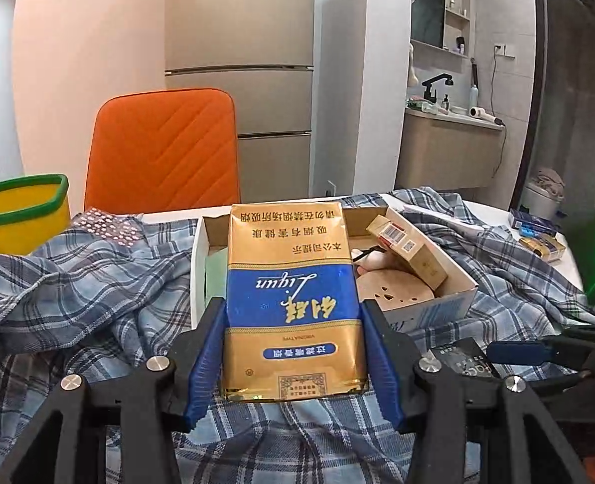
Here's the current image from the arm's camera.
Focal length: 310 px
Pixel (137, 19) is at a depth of 102.8cm.
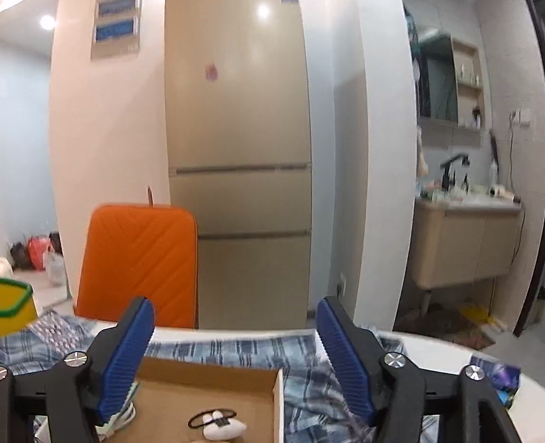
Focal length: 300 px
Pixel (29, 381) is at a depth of 5.4cm.
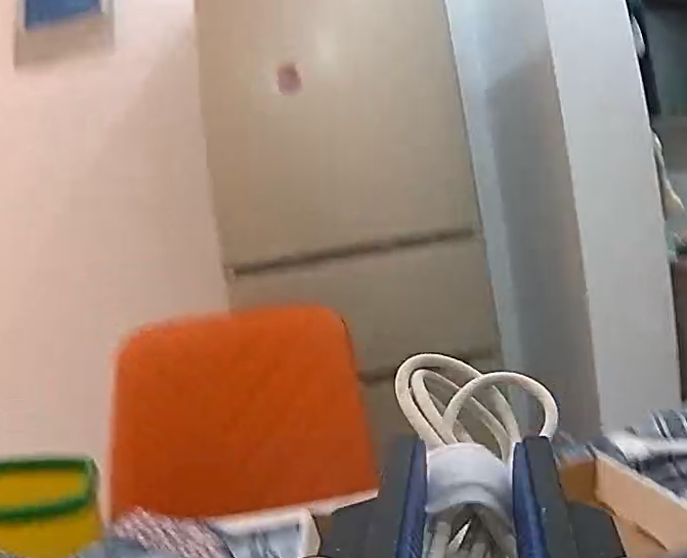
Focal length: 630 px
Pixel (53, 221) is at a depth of 165.5cm.
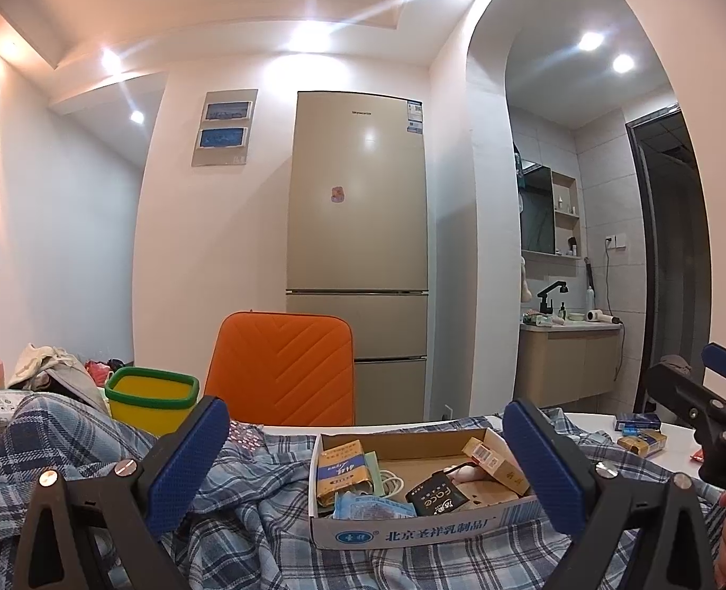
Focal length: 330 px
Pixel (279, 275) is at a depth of 163.0cm.
